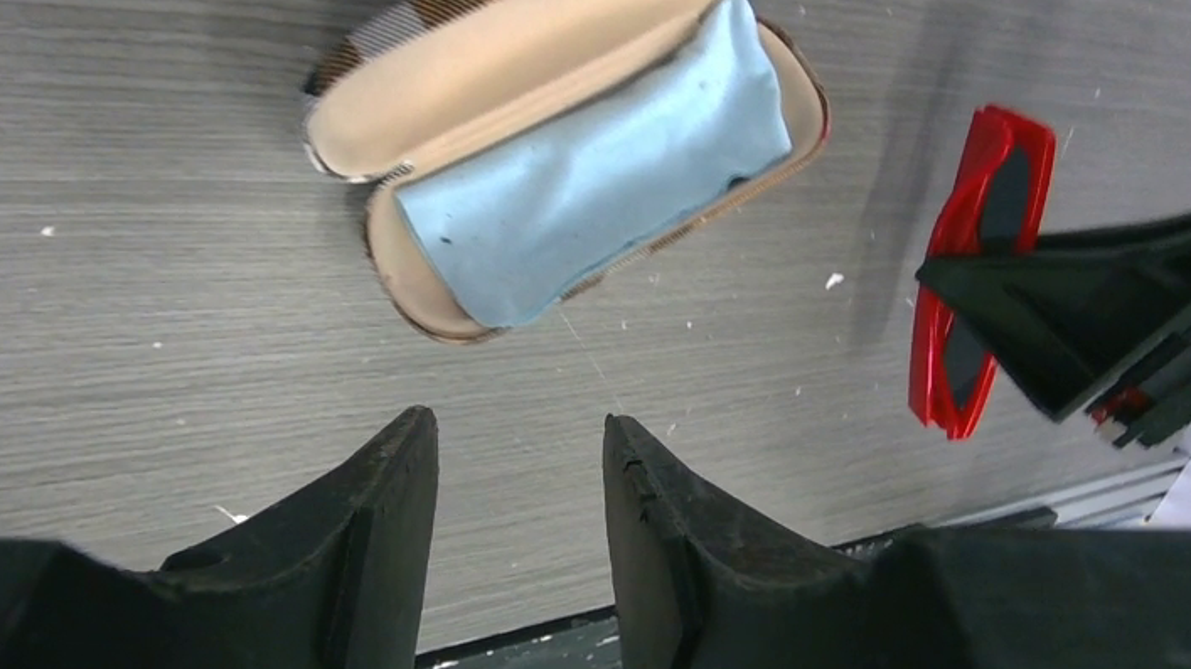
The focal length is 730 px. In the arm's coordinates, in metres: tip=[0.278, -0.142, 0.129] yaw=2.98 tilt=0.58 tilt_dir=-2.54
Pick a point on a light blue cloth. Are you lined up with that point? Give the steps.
Light blue cloth: at (521, 218)
Where the gripper would land: (392, 263)
Gap right in the image ≈ 0.043 m
Gap up in the image ≈ 0.008 m
Image right, in the arm's axes = (cos(yaw), sin(yaw)) = (cos(2.98), sin(2.98)) = (-0.987, 0.161)
Image up, in the arm's axes = (-sin(yaw), cos(yaw)) = (-0.161, -0.987)
Move = gap right × image right + gap up × image up = 0.043 × (-0.987, 0.161) + 0.008 × (-0.161, -0.987) = (-0.044, -0.001) m
Goal = tip + move = (0.278, -0.142) + (-0.044, -0.001) = (0.234, -0.143) m
Length of the move = √((-0.044)² + (-0.001)²) = 0.044 m
Lined up (within 0.02 m)? 0.044 ≥ 0.02, so no
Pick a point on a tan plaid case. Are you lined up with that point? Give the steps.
Tan plaid case: at (511, 7)
Where the gripper would land: (392, 263)
Gap right in the image ≈ 0.029 m
Gap up in the image ≈ 0.073 m
Image right, in the arm's axes = (cos(yaw), sin(yaw)) = (cos(2.98), sin(2.98)) = (-0.987, 0.161)
Image up, in the arm's axes = (-sin(yaw), cos(yaw)) = (-0.161, -0.987)
Move = gap right × image right + gap up × image up = 0.029 × (-0.987, 0.161) + 0.073 × (-0.161, -0.987) = (-0.040, -0.067) m
Goal = tip + move = (0.278, -0.142) + (-0.040, -0.067) = (0.238, -0.209) m
Length of the move = √((-0.040)² + (-0.067)²) = 0.078 m
Lined up (within 0.02 m)? 0.078 ≥ 0.02, so no
